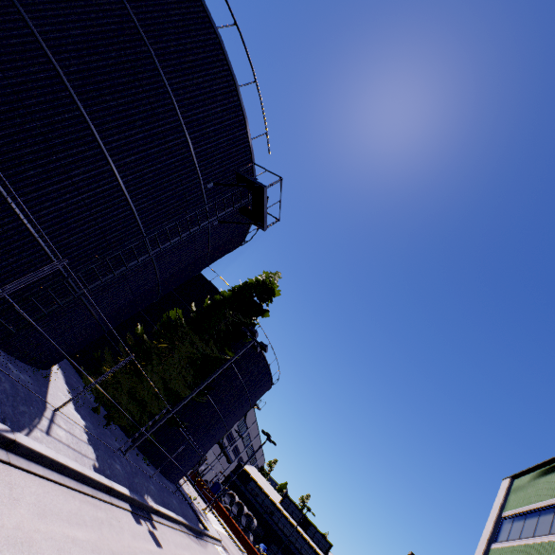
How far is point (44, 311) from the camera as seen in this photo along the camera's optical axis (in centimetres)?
1034

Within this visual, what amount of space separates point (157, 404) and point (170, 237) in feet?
39.3

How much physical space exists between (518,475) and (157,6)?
94.5ft

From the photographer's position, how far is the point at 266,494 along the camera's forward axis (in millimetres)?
53464

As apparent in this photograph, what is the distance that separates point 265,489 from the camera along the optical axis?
5564 cm

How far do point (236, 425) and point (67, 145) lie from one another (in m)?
55.0

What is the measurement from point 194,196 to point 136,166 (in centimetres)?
270

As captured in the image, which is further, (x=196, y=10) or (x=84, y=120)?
(x=196, y=10)

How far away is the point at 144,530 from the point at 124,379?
9.47 metres

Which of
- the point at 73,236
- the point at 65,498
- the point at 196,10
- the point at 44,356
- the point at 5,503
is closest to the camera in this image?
the point at 5,503

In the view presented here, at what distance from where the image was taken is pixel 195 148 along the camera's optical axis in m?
12.3

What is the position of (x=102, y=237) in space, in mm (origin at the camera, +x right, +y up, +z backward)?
(-6352, 1451, -10972)

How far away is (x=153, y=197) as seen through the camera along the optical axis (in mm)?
11755

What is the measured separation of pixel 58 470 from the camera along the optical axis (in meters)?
7.73

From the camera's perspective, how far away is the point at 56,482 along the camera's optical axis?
733cm

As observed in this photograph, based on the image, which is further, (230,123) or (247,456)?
(247,456)

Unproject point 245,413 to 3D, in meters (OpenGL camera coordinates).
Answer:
(-3.31, -14.03, -30.82)

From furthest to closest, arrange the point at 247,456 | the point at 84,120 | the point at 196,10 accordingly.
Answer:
the point at 247,456
the point at 196,10
the point at 84,120

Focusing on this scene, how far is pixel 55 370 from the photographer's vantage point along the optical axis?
15716mm

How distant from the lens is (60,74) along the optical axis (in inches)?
357

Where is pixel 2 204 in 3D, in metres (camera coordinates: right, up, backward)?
(-7.89, 2.10, -8.66)

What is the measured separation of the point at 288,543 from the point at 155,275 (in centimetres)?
5619

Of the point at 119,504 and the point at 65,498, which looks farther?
the point at 119,504
